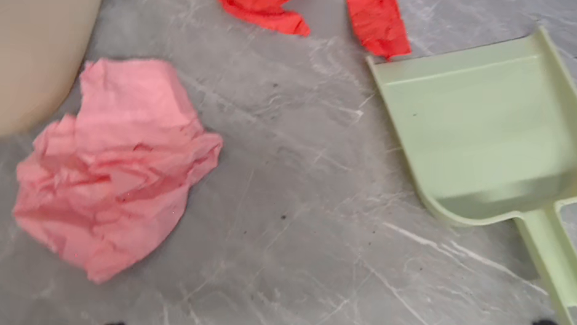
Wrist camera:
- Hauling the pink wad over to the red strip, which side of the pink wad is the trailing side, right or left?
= left
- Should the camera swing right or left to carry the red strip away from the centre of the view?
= left
